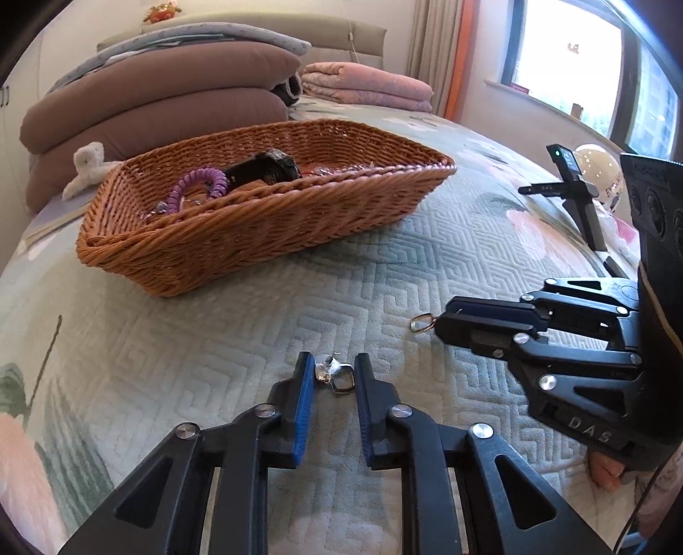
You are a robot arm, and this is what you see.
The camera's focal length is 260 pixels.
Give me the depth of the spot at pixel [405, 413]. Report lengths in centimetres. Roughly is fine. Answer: Estimated at 8cm.
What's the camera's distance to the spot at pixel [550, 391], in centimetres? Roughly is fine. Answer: Maybe 7cm.
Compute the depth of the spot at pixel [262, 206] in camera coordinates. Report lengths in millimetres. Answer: Roughly 113mm from the viewpoint.
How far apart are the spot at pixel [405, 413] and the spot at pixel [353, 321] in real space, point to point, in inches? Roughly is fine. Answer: That's roughly 3in.
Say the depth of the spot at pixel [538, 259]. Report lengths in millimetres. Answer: About 228mm from the camera.
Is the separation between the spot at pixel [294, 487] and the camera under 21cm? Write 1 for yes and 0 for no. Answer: 1
